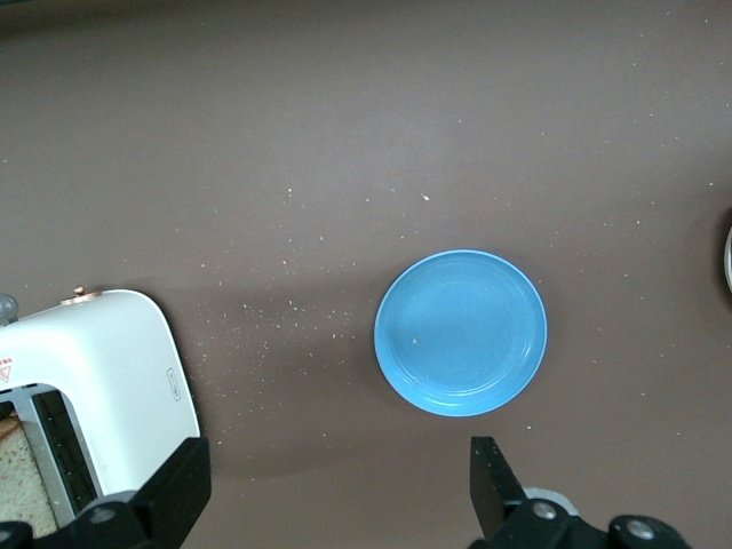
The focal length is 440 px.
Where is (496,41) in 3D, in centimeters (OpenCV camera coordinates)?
(13.9, -26.0, 48.1)

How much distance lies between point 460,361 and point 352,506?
0.23 meters

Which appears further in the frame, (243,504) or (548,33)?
(243,504)

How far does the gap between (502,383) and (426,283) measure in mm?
153

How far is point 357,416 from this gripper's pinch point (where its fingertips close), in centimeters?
39.7

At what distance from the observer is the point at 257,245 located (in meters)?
0.51

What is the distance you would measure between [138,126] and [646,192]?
0.58 metres

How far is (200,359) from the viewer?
20.98 inches

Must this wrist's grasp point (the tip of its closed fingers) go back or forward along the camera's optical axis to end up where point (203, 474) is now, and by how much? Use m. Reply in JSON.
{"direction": "back", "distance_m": 0.019}

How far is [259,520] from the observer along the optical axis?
56.7cm

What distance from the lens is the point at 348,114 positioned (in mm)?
492

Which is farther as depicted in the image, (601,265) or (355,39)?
(601,265)

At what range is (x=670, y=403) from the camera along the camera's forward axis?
21.58 inches

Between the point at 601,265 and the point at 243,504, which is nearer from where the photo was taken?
the point at 601,265

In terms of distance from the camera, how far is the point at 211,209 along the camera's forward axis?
1.660 feet

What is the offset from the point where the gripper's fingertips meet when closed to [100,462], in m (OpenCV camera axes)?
(-0.220, 0.094, 0.210)

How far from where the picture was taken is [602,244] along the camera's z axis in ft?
1.70

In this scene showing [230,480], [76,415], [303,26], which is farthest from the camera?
[230,480]

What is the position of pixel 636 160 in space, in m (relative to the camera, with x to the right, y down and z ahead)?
(0.304, -0.136, 0.502)

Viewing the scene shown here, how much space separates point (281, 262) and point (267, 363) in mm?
124

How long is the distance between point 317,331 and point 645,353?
0.40 meters

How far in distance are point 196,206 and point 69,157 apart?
15.1 centimetres

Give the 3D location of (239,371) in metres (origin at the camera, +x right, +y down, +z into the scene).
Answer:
(-0.158, 0.111, 0.536)

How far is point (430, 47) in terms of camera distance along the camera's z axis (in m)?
0.48

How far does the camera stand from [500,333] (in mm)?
523

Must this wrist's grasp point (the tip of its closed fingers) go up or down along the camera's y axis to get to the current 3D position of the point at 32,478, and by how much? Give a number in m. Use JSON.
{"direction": "down", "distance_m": 0.110}

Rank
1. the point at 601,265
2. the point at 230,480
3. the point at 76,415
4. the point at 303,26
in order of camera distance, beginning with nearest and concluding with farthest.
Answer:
the point at 76,415 → the point at 303,26 → the point at 601,265 → the point at 230,480
